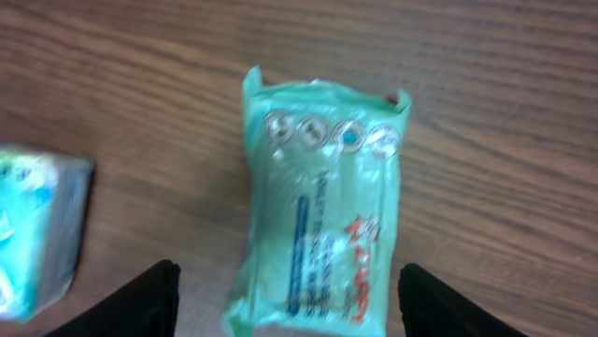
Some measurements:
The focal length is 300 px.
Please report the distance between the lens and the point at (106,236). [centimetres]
15.8 centimetres.
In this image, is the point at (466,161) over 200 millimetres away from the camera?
No.
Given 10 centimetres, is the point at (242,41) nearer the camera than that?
No.
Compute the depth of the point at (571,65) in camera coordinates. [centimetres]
14.8 centimetres.
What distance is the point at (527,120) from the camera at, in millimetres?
149 millimetres.
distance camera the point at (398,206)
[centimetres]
15.2 centimetres.
